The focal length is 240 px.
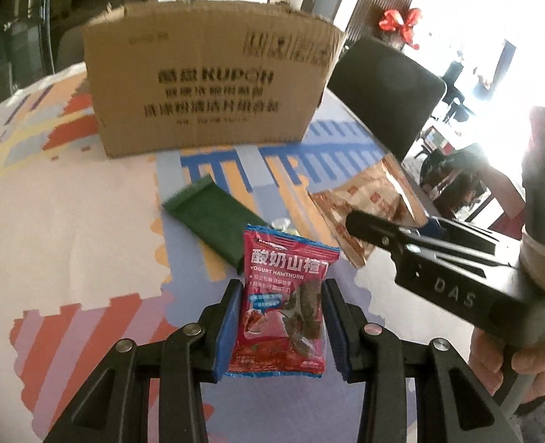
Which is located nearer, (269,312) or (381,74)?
(269,312)

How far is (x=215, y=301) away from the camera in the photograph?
0.518 feet

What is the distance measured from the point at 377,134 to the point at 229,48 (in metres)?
0.622

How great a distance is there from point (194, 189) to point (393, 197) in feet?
0.538

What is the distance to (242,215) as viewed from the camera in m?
0.197

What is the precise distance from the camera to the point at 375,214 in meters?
0.155

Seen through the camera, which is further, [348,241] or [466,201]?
[466,201]

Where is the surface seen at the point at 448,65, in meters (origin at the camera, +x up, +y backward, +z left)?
(2.321, -2.155, -2.552)

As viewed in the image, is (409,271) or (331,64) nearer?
(409,271)

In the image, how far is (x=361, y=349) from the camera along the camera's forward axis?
0.218 feet

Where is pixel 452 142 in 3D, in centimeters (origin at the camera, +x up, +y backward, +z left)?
(65.4, -142.7, -144.8)

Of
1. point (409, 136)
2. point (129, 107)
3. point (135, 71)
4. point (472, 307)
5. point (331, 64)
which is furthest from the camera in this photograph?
point (409, 136)

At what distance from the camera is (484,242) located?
11.2 centimetres

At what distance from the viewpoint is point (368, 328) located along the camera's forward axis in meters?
0.072

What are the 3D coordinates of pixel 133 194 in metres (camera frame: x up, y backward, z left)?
(0.026, -0.190, 0.129)

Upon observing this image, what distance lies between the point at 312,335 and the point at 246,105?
0.663ft

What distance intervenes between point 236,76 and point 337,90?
661mm

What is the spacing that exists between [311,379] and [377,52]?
844 mm

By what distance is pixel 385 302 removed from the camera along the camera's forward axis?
184 millimetres

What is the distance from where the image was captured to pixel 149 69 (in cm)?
14.3

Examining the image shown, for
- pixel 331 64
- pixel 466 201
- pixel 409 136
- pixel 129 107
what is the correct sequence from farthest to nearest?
1. pixel 409 136
2. pixel 466 201
3. pixel 331 64
4. pixel 129 107

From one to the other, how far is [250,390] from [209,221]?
0.432 ft

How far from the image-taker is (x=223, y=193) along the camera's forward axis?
8.09 inches
